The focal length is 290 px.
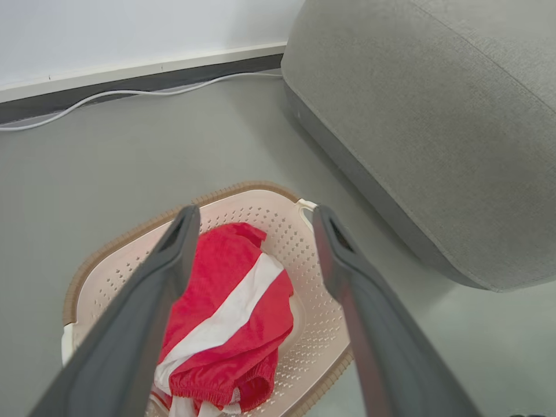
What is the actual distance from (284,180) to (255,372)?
0.317 metres

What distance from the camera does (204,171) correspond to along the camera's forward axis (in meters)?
0.473

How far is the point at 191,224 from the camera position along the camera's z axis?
0.099 metres

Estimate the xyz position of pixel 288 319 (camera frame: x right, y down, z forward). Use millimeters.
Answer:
(10, 121, 316)

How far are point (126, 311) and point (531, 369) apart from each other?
0.627m

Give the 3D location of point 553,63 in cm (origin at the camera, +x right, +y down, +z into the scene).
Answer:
(29.0, -15.2, 31.0)

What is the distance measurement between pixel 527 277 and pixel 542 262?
0.029 meters

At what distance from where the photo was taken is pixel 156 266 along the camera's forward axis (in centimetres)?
7.9

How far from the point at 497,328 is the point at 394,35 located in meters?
0.474

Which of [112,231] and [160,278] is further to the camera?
[112,231]

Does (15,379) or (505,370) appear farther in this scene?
(505,370)

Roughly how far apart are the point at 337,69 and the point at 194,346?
407 mm

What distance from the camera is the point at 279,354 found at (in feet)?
1.099

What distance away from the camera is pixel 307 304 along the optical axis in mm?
390

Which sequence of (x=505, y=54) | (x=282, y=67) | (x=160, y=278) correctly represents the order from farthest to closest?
(x=282, y=67) > (x=505, y=54) > (x=160, y=278)

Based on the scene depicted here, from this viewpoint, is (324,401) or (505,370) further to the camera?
(505,370)

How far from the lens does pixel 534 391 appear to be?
17.69 inches

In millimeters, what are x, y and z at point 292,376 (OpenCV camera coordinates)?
(14, 171, 296)

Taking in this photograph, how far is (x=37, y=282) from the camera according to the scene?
31.3 cm

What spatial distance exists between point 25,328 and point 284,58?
549 millimetres

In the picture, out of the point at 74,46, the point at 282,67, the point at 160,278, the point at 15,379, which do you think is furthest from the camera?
the point at 282,67

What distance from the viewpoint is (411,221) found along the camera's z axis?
42.9cm

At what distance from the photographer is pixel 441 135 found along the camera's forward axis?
35.6 centimetres
